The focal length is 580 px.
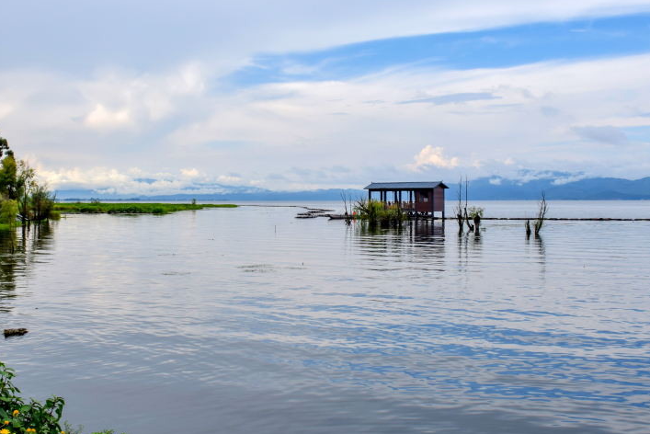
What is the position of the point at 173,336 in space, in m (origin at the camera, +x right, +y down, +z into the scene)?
(-3.86, 3.05, 15.06)

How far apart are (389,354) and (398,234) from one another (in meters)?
45.6

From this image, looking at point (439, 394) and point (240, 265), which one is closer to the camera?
point (439, 394)

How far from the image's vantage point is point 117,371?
12115 millimetres

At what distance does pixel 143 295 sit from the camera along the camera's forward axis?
21678mm

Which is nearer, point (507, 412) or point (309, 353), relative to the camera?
point (507, 412)

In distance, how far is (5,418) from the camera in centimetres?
770

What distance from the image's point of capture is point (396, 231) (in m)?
62.6

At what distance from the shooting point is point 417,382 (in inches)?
452

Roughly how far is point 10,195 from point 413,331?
7929cm

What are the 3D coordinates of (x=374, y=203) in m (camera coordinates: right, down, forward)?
(6.47, -1.75, 74.90)

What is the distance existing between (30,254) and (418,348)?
102 feet

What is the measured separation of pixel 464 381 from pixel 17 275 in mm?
22911

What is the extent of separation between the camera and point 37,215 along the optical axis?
75.8 metres

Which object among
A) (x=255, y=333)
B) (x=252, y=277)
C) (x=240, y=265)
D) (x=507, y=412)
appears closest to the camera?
(x=507, y=412)

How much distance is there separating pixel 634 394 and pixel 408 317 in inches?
295

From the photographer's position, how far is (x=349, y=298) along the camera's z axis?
68.9ft

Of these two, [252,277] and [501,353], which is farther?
[252,277]

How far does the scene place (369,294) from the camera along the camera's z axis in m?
21.8

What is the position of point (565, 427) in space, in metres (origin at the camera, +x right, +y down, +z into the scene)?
(3.80, 3.30, 9.30)

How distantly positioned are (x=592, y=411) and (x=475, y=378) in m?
2.29

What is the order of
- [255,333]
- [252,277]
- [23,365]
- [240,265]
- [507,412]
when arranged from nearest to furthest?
[507,412]
[23,365]
[255,333]
[252,277]
[240,265]

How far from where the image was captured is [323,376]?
11.8 m
